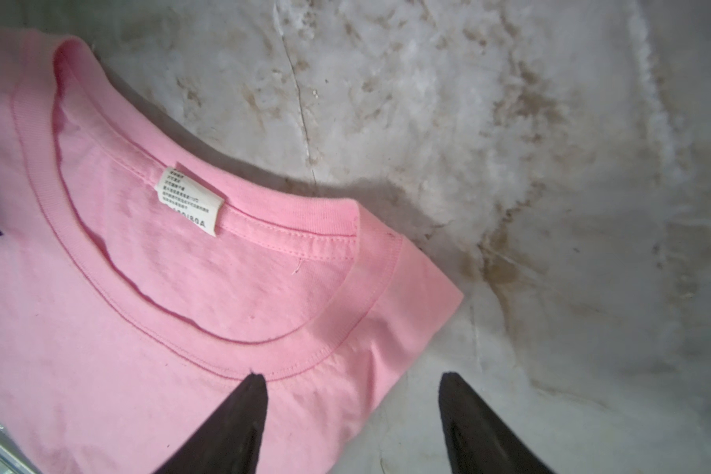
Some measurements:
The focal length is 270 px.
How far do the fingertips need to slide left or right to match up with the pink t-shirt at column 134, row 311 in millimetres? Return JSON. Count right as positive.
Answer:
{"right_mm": -118}
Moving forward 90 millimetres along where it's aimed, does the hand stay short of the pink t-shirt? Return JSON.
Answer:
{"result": false}
